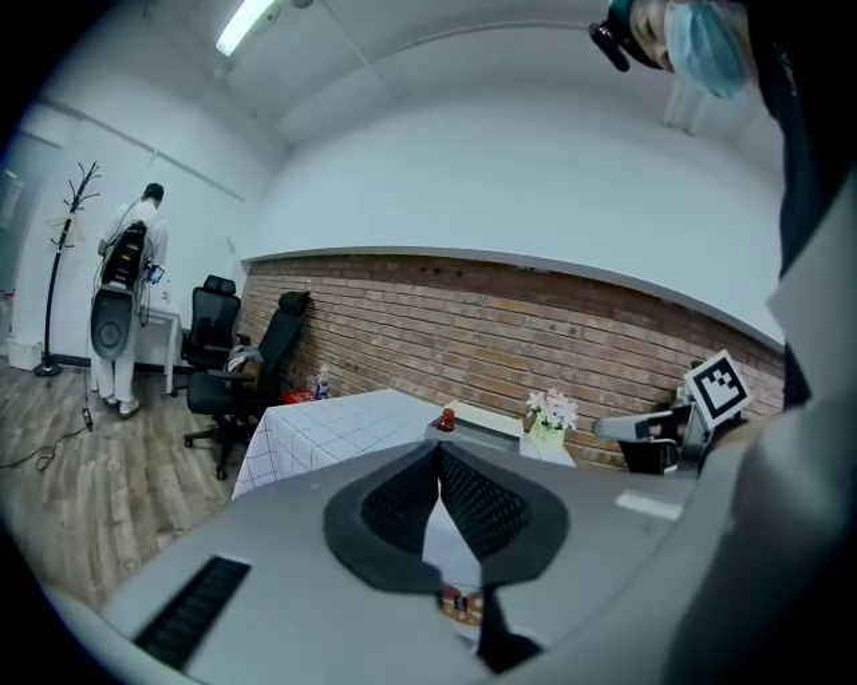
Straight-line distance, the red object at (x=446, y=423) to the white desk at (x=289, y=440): 14.7 inches.
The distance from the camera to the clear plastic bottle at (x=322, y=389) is 38.9 inches.
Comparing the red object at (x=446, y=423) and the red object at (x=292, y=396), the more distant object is the red object at (x=292, y=396).
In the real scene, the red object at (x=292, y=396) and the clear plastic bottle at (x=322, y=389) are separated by 8.5 inches, point to point.
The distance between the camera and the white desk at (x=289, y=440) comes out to 14.7 inches.
